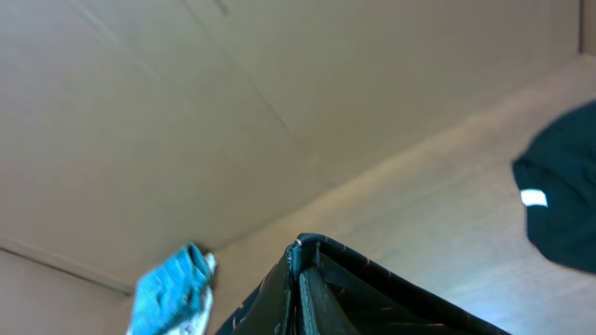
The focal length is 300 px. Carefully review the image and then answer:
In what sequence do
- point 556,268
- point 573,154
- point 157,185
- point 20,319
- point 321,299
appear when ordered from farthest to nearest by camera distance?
1. point 20,319
2. point 157,185
3. point 573,154
4. point 556,268
5. point 321,299

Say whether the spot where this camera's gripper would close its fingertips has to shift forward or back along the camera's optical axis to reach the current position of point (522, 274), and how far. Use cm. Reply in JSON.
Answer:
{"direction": "forward", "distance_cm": 40.1}

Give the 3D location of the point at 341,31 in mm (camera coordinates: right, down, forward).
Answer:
(91, -267, 593)

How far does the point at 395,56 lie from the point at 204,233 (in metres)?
0.718

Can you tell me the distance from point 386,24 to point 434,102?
243 mm

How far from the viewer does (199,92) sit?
0.633m

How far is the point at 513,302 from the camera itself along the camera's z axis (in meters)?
0.480

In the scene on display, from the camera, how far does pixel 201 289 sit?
83.7 cm

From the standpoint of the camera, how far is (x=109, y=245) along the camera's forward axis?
0.904 m

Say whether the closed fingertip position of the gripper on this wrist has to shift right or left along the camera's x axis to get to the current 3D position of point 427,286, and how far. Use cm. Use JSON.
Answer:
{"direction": "right", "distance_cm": 25.1}

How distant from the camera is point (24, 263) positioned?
35.94 inches

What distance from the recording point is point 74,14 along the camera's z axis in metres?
0.511

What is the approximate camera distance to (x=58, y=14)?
0.508 metres

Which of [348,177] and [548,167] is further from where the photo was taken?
[348,177]

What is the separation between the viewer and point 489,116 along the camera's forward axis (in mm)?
720

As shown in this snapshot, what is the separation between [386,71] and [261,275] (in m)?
0.604

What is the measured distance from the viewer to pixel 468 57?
26.16 inches

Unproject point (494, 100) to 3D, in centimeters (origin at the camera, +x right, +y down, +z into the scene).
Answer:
(49.3, -16.2, 74.0)

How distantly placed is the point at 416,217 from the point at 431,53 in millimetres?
358

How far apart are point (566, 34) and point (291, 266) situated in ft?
2.926

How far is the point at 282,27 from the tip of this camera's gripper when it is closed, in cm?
56.5

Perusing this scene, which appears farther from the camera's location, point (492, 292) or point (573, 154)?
point (573, 154)

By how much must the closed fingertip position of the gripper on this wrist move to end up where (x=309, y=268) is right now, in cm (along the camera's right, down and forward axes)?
(0.4, -0.6, -1.1)

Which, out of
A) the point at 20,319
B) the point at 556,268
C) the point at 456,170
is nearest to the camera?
the point at 556,268

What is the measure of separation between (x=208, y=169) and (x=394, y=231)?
1.553 feet

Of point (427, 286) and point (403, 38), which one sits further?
point (403, 38)

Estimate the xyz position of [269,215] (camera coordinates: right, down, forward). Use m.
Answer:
(-0.077, 0.148, 0.913)
